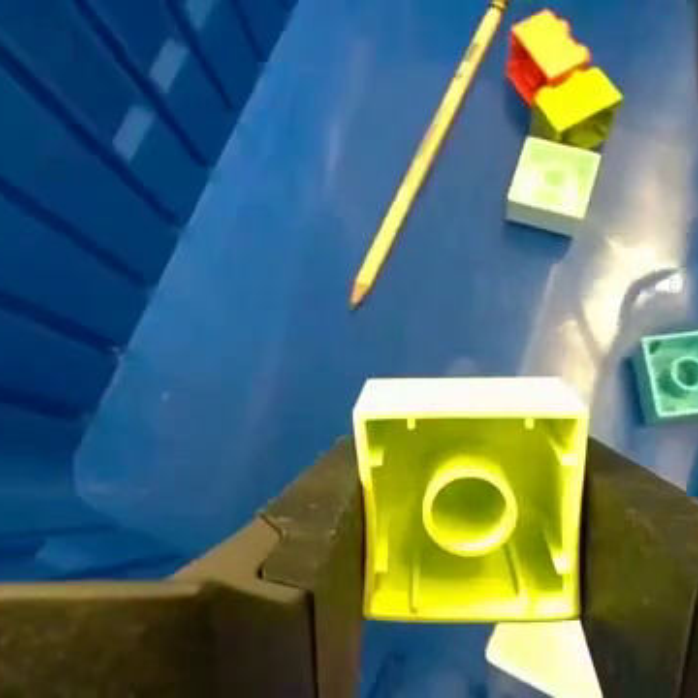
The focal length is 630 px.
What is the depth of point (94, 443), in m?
0.261
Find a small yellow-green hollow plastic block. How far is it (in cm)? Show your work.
Position in the image: (470, 443)
Edge pixels: (470, 379), (470, 621)
Span in the image = 621 - 379 = 242 px
Physical span ≈ 3.3 cm
Distance = focal length × physical span / span in the image = 630 × 3.3 / 242 = 8.6 cm
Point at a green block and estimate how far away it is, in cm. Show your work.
Position in the image: (555, 171)
Edge pixels: (540, 227), (563, 144)
Span in the image = √((563 - 540)² + (227 - 144)²) = 86 px
Physical span ≈ 3.5 cm
Distance = focal length × physical span / span in the image = 630 × 3.5 / 86 = 25.6 cm
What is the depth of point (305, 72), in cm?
29.9
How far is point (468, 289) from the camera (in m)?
0.269
